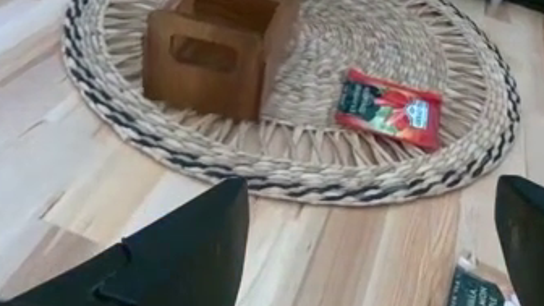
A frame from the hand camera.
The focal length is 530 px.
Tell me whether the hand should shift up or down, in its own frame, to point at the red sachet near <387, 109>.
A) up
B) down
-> B
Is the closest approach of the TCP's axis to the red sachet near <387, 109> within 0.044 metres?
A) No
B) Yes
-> A
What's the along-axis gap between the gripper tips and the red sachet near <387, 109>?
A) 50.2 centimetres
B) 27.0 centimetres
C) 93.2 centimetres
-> B
